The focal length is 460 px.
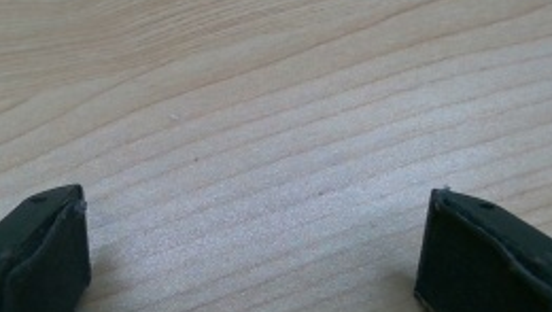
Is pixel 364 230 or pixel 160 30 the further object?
pixel 160 30

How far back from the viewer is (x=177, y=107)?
5.15 inches

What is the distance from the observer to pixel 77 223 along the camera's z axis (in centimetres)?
8.2

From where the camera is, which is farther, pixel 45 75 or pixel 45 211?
pixel 45 75

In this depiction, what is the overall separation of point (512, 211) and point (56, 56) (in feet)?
0.446

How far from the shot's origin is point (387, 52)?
152 millimetres

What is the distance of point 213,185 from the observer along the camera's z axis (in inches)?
4.75

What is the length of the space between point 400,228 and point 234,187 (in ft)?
0.144

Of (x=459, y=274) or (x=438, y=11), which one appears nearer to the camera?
(x=459, y=274)

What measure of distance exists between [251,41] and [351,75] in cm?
3.2

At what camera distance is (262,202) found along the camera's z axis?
12.1 cm

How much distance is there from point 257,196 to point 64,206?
0.055 metres

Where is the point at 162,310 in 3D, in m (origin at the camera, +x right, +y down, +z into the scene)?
(-0.027, 0.036, 0.104)

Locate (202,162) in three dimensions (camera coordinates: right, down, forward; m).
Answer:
(-0.020, 0.002, 0.123)

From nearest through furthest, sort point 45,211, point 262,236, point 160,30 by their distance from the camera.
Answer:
point 45,211, point 262,236, point 160,30

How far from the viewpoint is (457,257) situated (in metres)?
0.082

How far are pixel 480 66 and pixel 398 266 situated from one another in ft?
0.239

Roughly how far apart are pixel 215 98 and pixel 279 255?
0.049m

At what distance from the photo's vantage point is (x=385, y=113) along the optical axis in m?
0.140

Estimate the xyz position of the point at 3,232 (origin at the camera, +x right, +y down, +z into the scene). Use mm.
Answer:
(-43, 12, 68)

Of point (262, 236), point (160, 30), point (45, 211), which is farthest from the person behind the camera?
point (160, 30)

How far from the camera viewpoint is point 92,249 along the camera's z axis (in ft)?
0.355

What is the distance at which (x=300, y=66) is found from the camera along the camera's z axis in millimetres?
144
